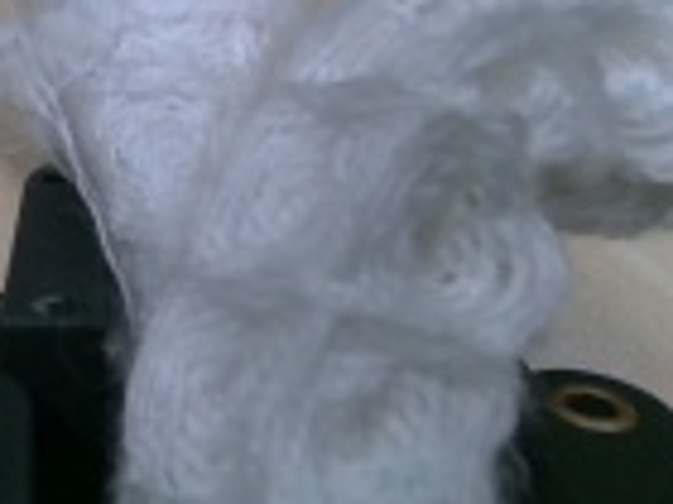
In camera coordinates, the spot at pixel (574, 194) has a depth of 7.9 centimetres.
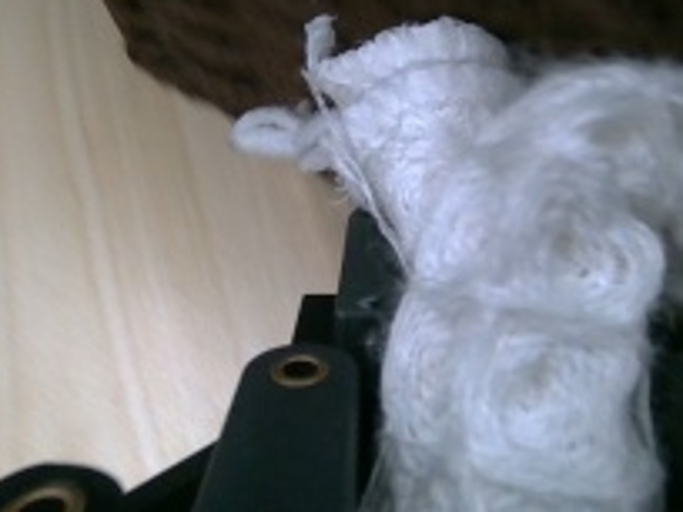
In camera coordinates, the spot at pixel (282, 289) has a depth of 15.7 centimetres.
